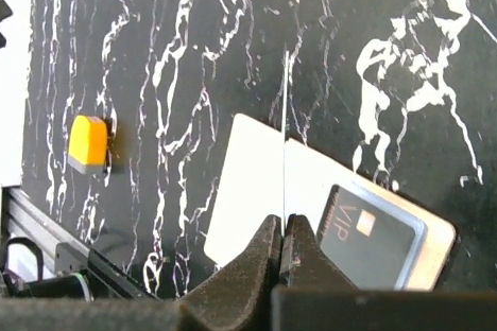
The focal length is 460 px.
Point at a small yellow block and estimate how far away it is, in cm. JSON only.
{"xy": [87, 151], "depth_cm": 43.6}
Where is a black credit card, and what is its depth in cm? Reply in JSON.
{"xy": [369, 232], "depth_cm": 23.0}
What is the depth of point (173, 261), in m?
0.37
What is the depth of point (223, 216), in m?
0.31
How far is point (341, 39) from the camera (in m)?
0.25
